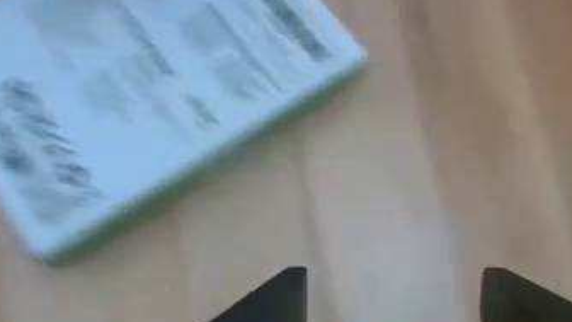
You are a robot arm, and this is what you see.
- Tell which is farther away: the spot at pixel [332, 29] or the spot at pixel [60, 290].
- The spot at pixel [332, 29]
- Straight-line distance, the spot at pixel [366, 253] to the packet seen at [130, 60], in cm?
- About 10.0 cm
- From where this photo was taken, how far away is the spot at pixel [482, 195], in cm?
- About 18.9 cm
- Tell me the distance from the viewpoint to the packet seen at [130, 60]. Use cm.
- About 18.9 cm
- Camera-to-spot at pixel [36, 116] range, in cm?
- About 18.1 cm
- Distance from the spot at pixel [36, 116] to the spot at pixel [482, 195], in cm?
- About 14.9 cm
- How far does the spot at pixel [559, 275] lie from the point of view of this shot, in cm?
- About 18.0 cm
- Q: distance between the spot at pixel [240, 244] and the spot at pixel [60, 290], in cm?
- About 5.4 cm
